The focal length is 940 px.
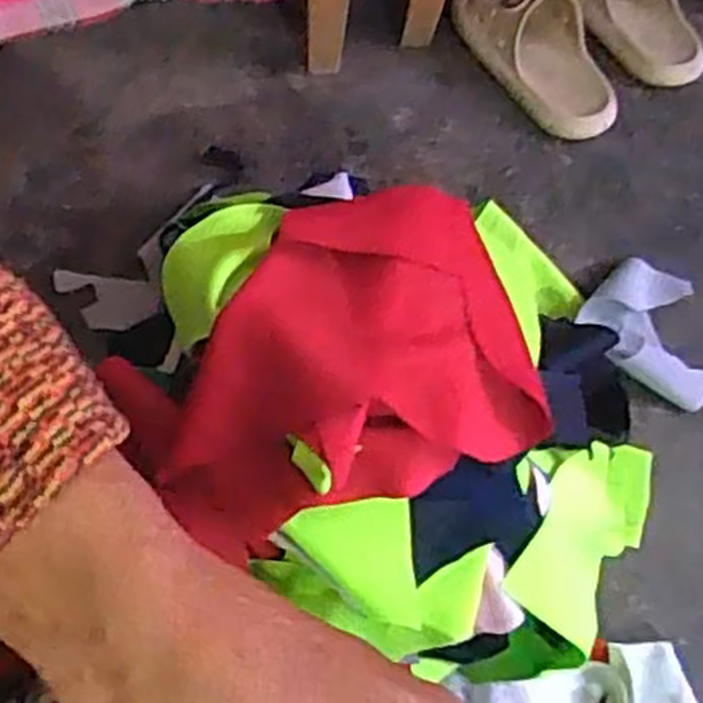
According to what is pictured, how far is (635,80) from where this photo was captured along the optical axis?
974mm

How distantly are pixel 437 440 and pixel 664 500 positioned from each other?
308mm

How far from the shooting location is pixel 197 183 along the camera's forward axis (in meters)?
0.849

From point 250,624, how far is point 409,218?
407 millimetres

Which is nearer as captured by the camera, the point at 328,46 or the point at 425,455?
the point at 425,455

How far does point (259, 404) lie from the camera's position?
1.737ft

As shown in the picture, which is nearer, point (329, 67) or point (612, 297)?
point (612, 297)

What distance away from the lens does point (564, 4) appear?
0.913m

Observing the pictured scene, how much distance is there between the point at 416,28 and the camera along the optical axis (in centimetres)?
95.6

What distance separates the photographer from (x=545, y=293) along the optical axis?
82.0cm

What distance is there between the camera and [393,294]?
557mm

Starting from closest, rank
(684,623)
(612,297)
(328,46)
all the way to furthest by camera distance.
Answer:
(684,623)
(612,297)
(328,46)

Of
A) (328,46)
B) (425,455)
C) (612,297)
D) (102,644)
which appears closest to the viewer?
(102,644)

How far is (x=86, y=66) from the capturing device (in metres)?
0.900

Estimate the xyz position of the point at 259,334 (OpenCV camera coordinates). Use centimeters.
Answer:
(-5.3, -1.0, 54.2)

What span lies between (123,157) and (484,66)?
366mm

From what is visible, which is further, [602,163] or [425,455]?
[602,163]

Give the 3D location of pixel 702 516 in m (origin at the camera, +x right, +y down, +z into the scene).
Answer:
(0.261, 0.122, 0.768)

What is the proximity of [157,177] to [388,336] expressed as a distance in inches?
15.77

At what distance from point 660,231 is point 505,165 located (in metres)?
0.148

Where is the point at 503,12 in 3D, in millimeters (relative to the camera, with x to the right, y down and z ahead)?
(147, -331, 921)

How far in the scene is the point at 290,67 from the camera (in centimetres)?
92.6

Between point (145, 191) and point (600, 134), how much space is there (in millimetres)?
435
